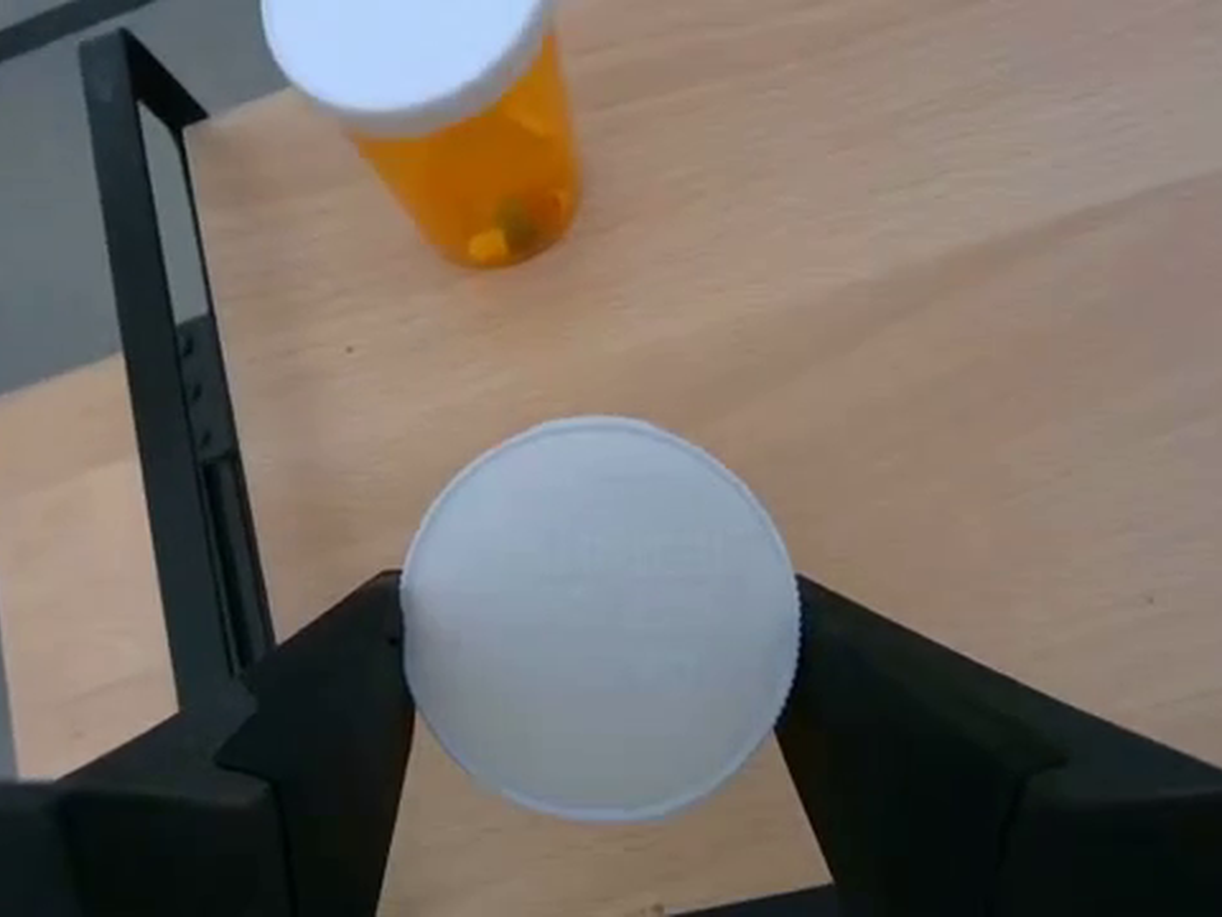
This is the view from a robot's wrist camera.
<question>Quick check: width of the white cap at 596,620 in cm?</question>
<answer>about 4.4 centimeters</answer>
